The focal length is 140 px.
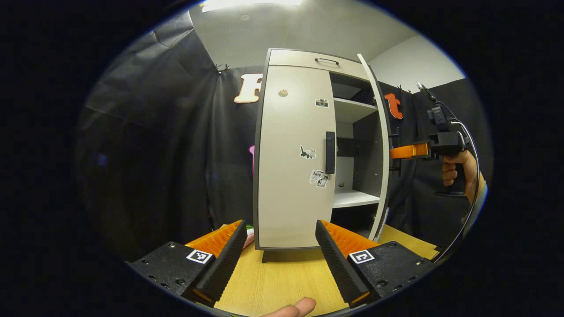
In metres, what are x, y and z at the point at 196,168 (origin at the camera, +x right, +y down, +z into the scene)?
(-0.485, 0.054, 0.694)

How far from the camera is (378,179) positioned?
496 millimetres

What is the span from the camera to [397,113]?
0.777m

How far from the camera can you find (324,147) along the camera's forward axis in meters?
0.429

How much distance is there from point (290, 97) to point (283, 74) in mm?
125

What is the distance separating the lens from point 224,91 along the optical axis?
2.688ft

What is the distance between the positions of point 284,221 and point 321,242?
347 mm

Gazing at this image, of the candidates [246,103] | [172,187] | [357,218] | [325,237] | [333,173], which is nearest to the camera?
[325,237]

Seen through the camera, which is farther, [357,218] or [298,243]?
[357,218]

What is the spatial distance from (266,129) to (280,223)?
35.2 cm

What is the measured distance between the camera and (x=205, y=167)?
80.6 centimetres

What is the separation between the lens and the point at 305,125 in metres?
0.428

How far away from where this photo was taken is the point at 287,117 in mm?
425

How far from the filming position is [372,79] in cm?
44.2

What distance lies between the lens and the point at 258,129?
416mm

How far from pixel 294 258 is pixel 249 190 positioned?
20.47 inches

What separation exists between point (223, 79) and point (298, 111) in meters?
0.804

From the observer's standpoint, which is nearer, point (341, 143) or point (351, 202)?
point (351, 202)

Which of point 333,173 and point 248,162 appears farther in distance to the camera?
point 248,162

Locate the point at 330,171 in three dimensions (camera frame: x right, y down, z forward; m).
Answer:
(0.145, 0.037, 0.397)

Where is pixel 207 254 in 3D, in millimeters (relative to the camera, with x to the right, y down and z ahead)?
(-49, 71, 63)

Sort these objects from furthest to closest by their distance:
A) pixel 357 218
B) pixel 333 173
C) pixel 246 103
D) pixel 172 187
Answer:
pixel 246 103 → pixel 357 218 → pixel 172 187 → pixel 333 173

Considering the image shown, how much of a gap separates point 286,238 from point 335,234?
16.26 inches
